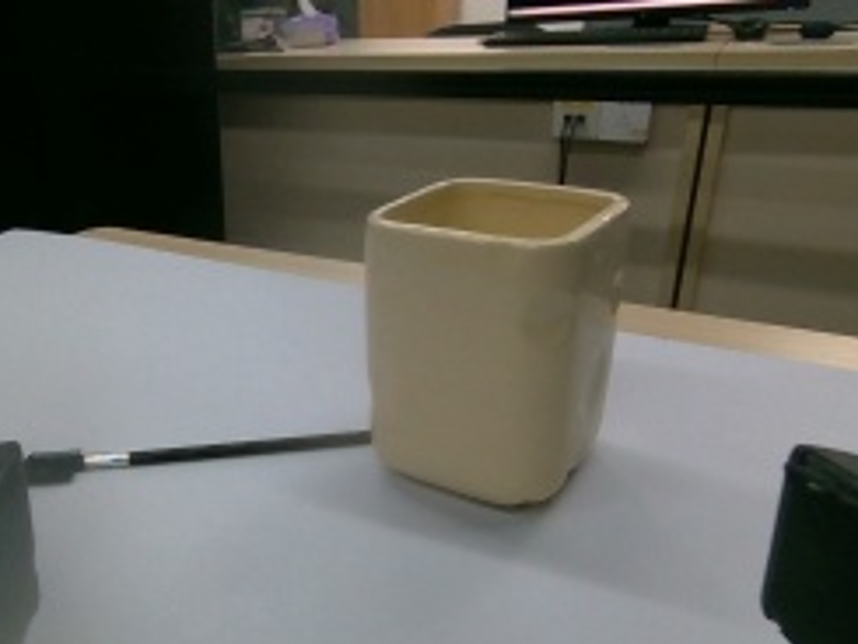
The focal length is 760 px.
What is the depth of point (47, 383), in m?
0.429
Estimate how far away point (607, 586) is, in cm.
26.3
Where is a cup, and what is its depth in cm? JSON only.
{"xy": [492, 334], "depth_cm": 26.3}
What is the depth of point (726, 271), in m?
1.422
